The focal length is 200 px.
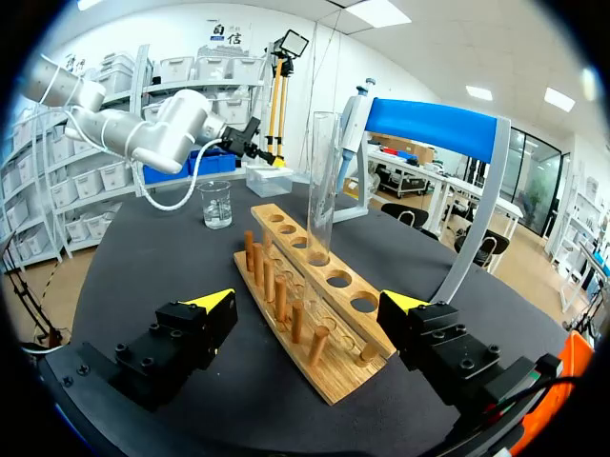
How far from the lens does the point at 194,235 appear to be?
34.3 cm

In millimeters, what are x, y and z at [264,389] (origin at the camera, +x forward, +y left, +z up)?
(131, 40, -151)

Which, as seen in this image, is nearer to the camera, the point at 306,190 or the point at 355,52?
the point at 306,190

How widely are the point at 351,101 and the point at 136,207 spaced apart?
2.037 ft

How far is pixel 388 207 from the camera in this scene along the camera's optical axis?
1.145m

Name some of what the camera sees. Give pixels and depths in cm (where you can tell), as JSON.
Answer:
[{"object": "wooden rack", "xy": [286, 314], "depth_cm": 19.9}, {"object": "water beaker", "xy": [216, 204]}, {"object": "pipette", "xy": [351, 119], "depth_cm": 29.9}, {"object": "clear test tube", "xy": [323, 189]}]

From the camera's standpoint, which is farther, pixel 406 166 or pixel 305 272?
pixel 406 166

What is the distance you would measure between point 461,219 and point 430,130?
11.251 ft

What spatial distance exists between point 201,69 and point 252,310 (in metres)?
1.865

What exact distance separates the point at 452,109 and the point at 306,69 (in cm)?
263.5

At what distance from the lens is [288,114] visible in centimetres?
226.1

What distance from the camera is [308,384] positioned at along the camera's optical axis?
14.1 centimetres

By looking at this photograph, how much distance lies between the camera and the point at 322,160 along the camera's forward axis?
136 mm

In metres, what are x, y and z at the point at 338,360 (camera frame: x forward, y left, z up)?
(0.154, -0.028, -0.129)

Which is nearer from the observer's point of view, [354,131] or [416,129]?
[416,129]

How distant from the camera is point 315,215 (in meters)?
0.158

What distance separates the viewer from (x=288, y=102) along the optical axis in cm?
218.5

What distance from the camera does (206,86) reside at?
1269mm
